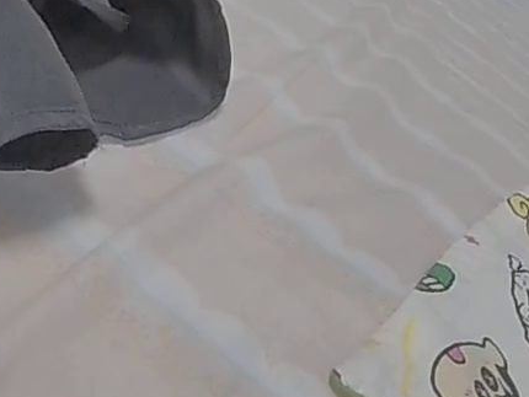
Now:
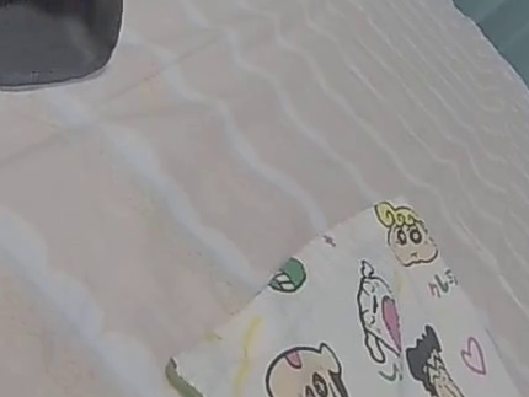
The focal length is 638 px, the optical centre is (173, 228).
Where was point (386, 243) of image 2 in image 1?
[527, 235]
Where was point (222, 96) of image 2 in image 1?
[335, 115]
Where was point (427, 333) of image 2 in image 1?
out of view
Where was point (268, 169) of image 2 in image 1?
[397, 180]
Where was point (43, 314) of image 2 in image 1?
[217, 367]
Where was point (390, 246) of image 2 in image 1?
out of view
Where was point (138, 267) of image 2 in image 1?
[299, 303]
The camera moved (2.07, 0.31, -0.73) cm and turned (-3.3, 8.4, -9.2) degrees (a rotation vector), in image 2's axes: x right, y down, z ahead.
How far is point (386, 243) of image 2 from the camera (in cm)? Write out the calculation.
Same point in image 1: (527, 235)
Lens distortion: too large to triangulate
Depth by eye: about 35.4 cm
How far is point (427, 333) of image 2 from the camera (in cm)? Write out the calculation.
Same point in image 1: out of view, so can't triangulate
Depth by eye: about 33.3 cm
